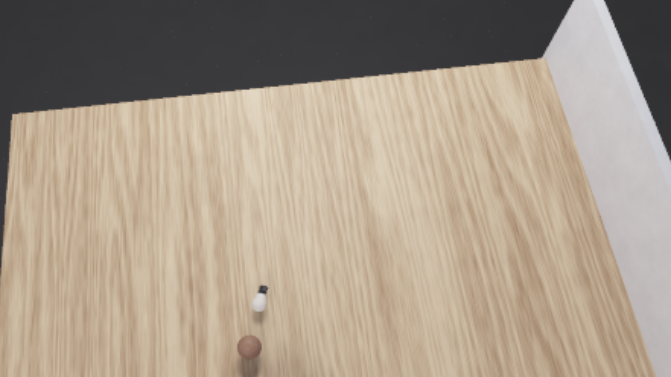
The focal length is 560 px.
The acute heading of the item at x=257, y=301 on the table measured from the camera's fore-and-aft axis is 10°.
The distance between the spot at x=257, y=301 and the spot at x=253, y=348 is 0.09 metres.
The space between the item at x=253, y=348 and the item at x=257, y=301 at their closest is 0.05 metres.
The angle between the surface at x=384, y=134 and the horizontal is 0°.
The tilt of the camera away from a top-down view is 27°.
